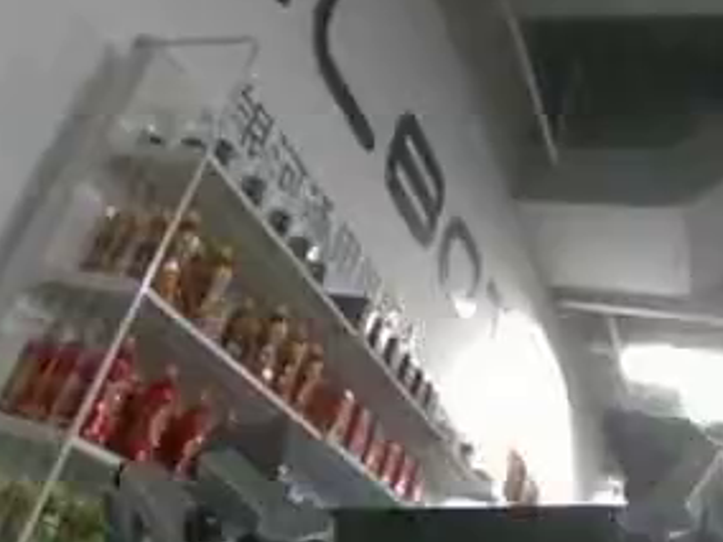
### Guess how far the spot at pixel (630, 240) is from the lens.
1. 4.9 m
2. 2.4 m
1. 4.9 m

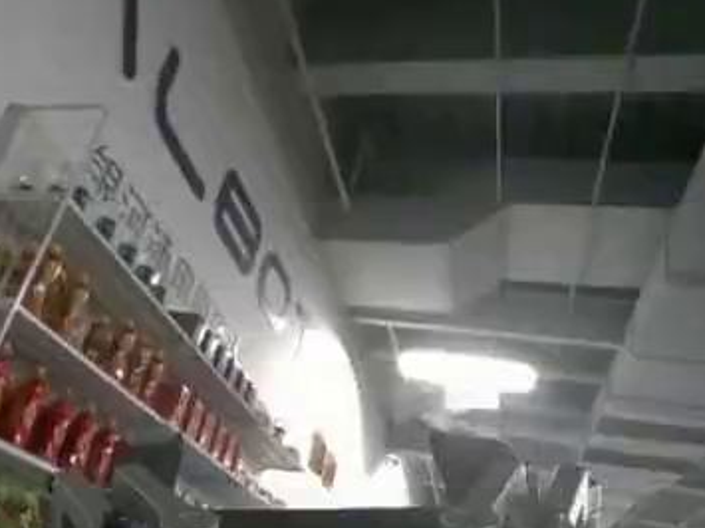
### Guess how far the spot at pixel (422, 243) is from the lens.
1. 3.0 m
2. 4.8 m
3. 7.7 m
2. 4.8 m

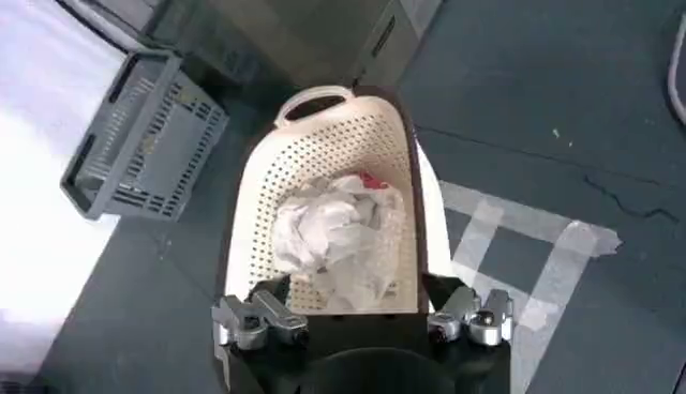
### Guess how far the spot at pixel (533, 360) is from the lens.
1. 0.2 m
2. 0.6 m
3. 0.3 m
4. 0.4 m
4. 0.4 m

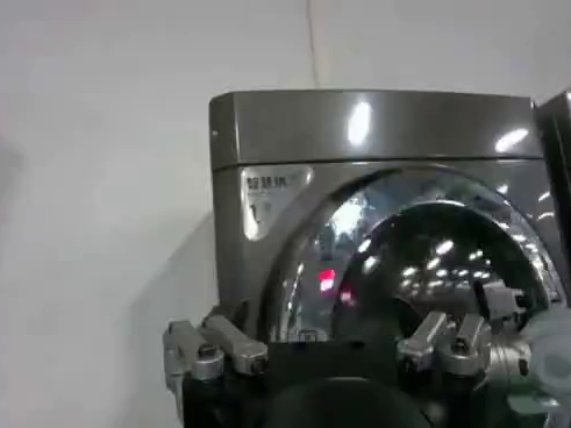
### Guess how far the spot at pixel (334, 107) is from the lens.
1. 0.5 m
2. 0.7 m
2. 0.7 m

